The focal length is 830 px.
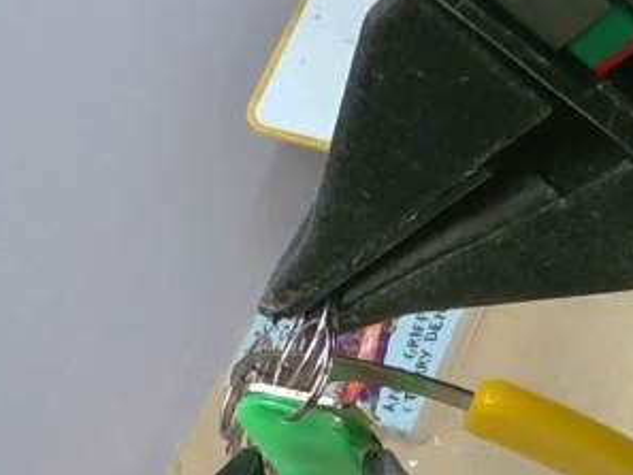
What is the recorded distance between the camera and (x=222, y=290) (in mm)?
730

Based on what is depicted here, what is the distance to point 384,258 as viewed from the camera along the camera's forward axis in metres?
0.130

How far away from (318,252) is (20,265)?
1.702 feet

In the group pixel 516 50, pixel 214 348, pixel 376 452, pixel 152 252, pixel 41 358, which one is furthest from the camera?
pixel 214 348

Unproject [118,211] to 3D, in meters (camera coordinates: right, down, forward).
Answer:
(-0.153, -0.018, 0.658)

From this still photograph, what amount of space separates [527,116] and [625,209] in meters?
0.018

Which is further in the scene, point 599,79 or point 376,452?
point 376,452

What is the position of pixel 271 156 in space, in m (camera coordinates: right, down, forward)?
(-0.040, -0.071, 0.767)

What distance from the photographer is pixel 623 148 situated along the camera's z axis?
0.304 ft

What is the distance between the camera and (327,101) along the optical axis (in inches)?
25.92

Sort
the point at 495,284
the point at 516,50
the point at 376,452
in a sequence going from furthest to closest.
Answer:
the point at 376,452, the point at 495,284, the point at 516,50

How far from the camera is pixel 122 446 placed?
0.660m

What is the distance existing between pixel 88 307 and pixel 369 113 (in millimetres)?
572

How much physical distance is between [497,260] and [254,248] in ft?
2.112

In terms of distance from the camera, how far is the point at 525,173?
0.347 feet

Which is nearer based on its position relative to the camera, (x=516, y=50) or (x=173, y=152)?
(x=516, y=50)

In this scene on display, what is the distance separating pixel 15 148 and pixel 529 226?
1.809ft

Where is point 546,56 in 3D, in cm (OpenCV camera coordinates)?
(2.3, -1.8, 8.5)

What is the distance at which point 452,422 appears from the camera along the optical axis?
1.777ft

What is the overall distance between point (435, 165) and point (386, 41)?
0.019m

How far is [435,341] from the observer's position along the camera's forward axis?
56.6 cm

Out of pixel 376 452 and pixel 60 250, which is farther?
pixel 60 250

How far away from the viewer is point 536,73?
3.42 inches
